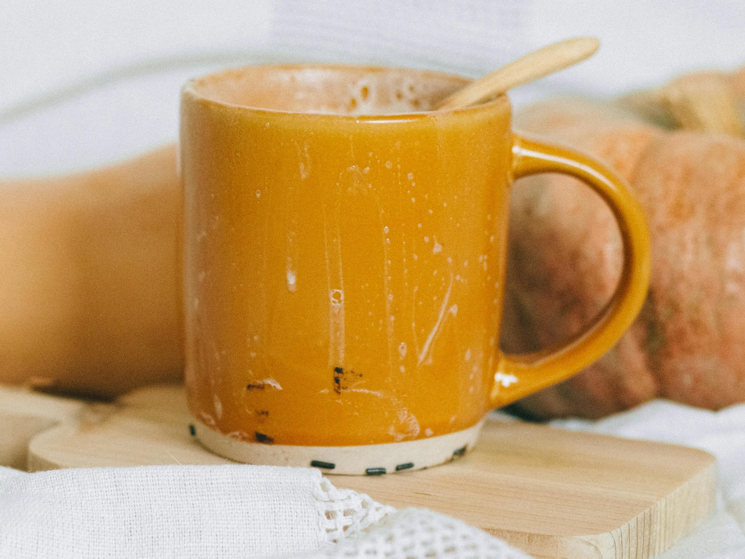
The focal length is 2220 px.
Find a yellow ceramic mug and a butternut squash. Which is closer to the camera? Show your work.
Yellow ceramic mug: at (363, 267), depth ≈ 56.4 cm
Butternut squash: at (5, 278), depth ≈ 68.8 cm
Compare the depths: 56.4 < 68.8
Closer to the camera: yellow ceramic mug
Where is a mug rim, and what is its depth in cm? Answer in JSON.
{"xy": [328, 114], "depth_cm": 55.8}
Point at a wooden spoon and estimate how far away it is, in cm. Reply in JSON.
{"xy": [522, 72], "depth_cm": 59.2}
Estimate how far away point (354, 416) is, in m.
0.57
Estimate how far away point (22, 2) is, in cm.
77.6
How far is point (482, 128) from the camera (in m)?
0.57
